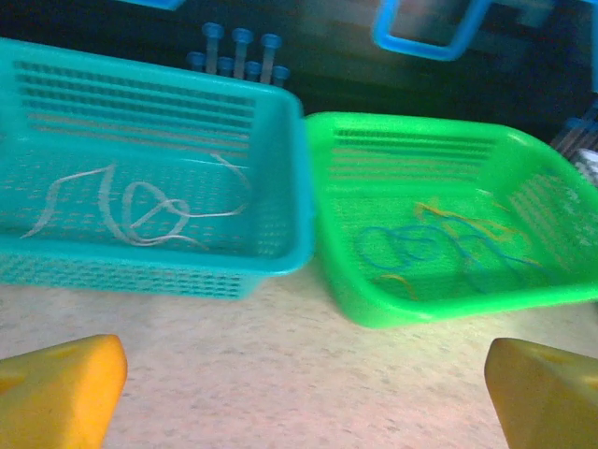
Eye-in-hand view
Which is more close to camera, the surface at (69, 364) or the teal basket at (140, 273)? The surface at (69, 364).
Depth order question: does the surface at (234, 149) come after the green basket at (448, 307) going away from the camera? Yes.
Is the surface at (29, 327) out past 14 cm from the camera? Yes.
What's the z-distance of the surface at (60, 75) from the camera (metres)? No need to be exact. 0.39 m.
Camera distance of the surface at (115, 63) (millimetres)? 387 mm.
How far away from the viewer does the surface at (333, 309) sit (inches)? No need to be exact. 14 in.
